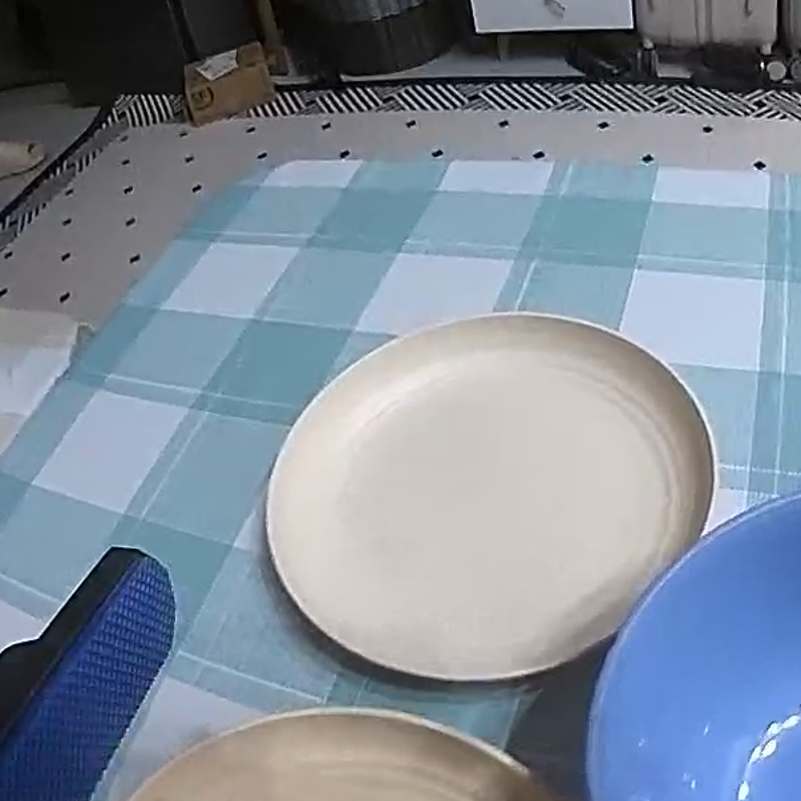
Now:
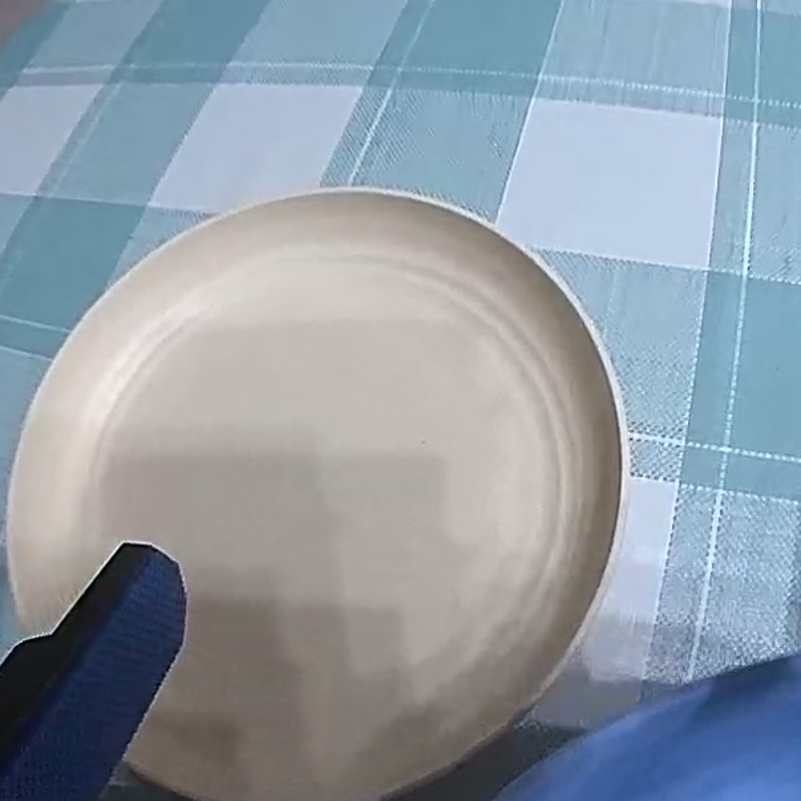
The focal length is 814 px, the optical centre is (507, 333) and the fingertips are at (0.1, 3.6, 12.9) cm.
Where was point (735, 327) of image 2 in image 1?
[778, 405]
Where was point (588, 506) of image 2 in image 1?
[688, 517]
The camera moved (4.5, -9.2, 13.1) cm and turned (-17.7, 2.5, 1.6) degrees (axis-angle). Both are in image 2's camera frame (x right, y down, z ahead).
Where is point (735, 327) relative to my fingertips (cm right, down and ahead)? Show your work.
In image 1: (778, 405)
Lens distortion: small
With the camera's turn undone = (778, 405) rotated by (17.7, -2.5, -1.6) degrees = (743, 144)
Parallax in y = 144 - 327 = -183 px
Pixels from centre = 144 - 333 = -189 px
Depth = (focal length * move down - pixels from centre * move ahead) / parallax = (814 * (-9.2) - (-189) * 13.1) / (-183) = (-7488.8 - (-2475.9)) / (-183) = -5012.9 / (-183) = 27.4 cm
Right of the camera: about 7.9 cm
Down from the camera: about -0.2 cm
Offset = (right, down, depth) - fingertips = (7.9, -0.2, 27.4) - (0.1, 3.6, 12.9) = (7.8, -3.8, 14.5) cm
Would closing now pinch that exact spot? no
